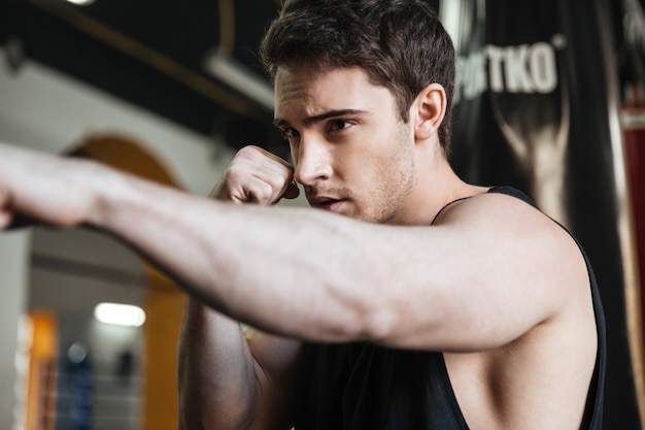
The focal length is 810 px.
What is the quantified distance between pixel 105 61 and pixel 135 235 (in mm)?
5172

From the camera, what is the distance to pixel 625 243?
2.29 metres

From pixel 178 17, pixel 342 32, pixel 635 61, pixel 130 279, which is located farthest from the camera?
pixel 130 279

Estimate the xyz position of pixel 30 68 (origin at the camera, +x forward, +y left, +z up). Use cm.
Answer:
(533, 192, 96)

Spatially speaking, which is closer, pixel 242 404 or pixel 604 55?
pixel 242 404

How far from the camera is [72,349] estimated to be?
12.4 meters

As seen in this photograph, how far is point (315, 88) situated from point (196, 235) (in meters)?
0.65

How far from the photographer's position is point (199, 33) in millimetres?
5324

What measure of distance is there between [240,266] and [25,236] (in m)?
4.75

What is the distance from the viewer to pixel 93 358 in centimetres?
1273

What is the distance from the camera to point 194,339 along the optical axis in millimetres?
1606

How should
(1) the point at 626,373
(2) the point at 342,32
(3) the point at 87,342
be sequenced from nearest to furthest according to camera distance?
(2) the point at 342,32
(1) the point at 626,373
(3) the point at 87,342

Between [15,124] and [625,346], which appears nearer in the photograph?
[625,346]

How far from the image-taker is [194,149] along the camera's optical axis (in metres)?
6.89

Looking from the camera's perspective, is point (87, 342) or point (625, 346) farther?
point (87, 342)

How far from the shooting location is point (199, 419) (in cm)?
164

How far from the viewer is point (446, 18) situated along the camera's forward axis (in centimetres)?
262

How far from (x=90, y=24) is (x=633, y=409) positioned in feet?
13.6

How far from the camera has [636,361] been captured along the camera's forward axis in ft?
7.33

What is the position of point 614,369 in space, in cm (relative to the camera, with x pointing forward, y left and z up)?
(221, -80, -42)

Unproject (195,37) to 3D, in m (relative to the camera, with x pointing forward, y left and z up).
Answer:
(5.39, 0.85, 1.18)

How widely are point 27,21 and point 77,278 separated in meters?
6.39

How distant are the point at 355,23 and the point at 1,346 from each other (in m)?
4.17
